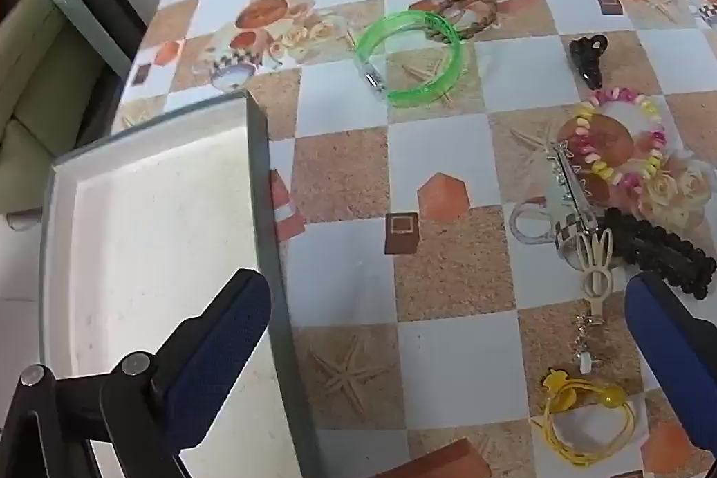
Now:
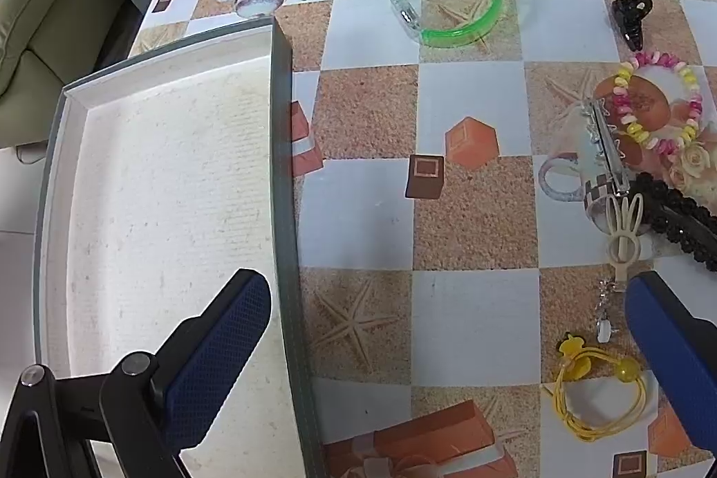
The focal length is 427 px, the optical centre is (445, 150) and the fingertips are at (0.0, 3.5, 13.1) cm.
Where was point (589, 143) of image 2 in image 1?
[556, 185]
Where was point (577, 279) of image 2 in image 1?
[555, 317]
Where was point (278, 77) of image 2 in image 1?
[256, 147]
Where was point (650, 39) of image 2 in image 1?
[609, 76]
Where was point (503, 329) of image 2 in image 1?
[488, 370]
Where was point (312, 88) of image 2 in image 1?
[289, 156]
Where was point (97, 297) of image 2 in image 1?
[103, 364]
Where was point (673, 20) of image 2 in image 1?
[631, 53]
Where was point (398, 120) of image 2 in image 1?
[372, 181]
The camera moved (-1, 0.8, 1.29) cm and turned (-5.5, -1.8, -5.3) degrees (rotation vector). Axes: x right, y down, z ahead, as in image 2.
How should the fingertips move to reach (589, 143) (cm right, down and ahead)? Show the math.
In image 1: (556, 185)
Lens distortion: too large to triangulate
Depth ≈ 24.1 cm
Right of the camera ≈ 8.4 cm
Down from the camera ≈ -0.4 cm
Offset = (right, down, depth) − fingertips = (8.4, -0.4, 24.1) − (0.0, 3.5, 13.1) = (8.4, -3.9, 11.0) cm
Between the fingers? no
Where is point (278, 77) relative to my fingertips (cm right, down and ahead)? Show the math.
In image 1: (256, 147)
Lens distortion: too large to triangulate
Depth ≈ 24.1 cm
Right of the camera ≈ -10.1 cm
Down from the camera ≈ -4.4 cm
Offset = (right, down, depth) − fingertips = (-10.1, -4.4, 24.1) − (0.0, 3.5, 13.1) = (-10.1, -7.9, 11.0) cm
Between the fingers? no
